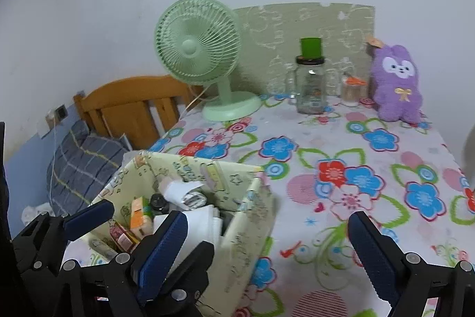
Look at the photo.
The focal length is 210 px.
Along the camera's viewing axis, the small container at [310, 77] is 47 centimetres out.
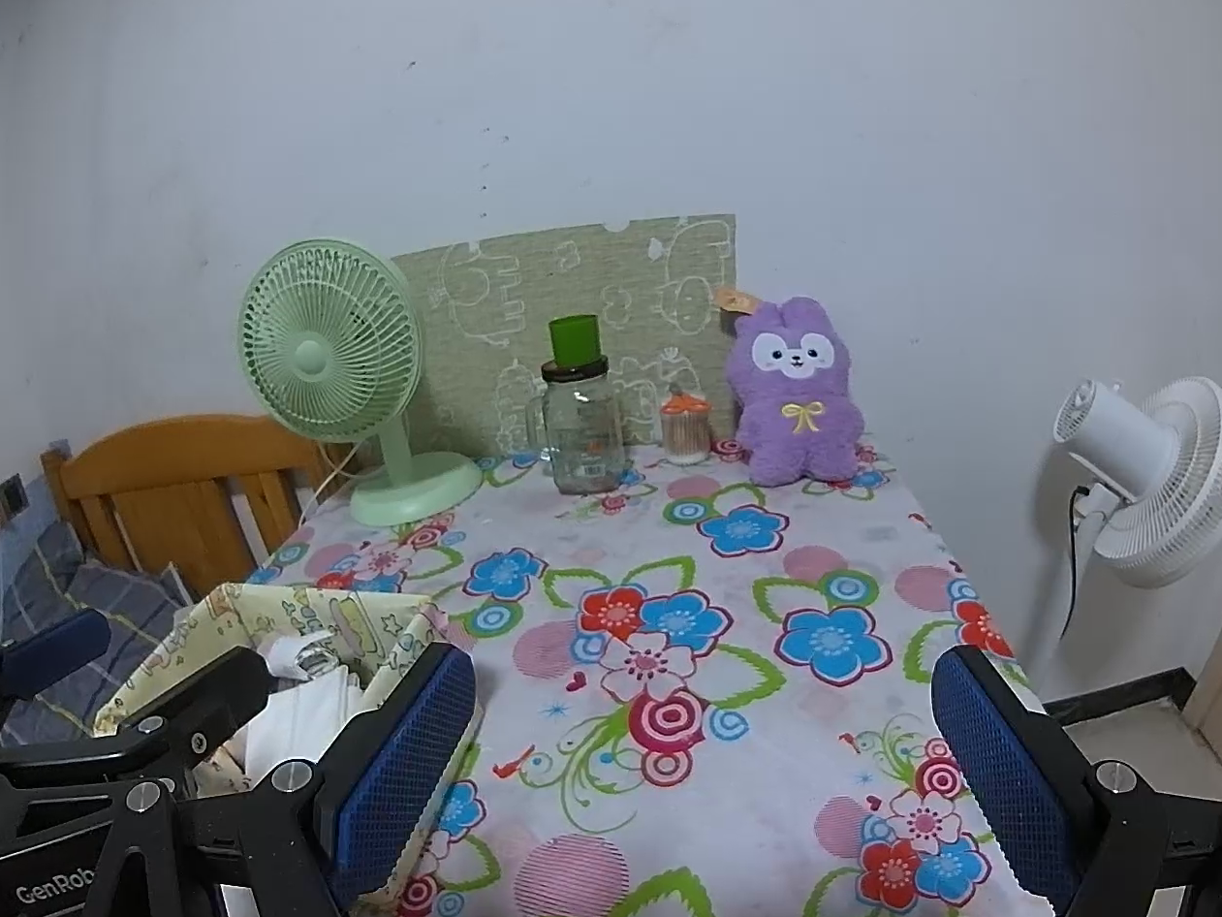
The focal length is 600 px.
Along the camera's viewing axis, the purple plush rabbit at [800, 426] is 61 centimetres out.
